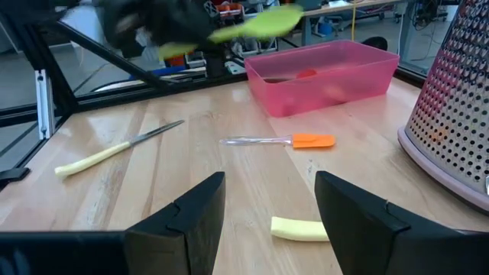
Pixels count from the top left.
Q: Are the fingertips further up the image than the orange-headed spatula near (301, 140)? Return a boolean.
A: false
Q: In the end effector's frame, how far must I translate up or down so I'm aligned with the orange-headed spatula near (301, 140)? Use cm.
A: 7.4 centimeters down
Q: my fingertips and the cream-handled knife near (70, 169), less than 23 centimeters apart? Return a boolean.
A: false
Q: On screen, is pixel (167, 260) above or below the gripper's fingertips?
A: below
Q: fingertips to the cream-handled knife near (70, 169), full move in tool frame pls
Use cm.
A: 26.7 centimeters to the left / 11.2 centimeters down / 22.2 centimeters forward
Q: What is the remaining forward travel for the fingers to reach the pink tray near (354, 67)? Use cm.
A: around 33.4 centimeters
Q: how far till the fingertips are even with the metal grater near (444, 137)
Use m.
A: around 0.140 meters
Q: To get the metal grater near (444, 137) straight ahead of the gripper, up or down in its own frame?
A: down
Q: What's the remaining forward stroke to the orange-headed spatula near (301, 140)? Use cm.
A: around 23.8 centimeters
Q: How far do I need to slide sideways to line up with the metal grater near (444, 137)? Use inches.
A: 7.6 inches to the right
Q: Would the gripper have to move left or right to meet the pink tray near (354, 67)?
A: right
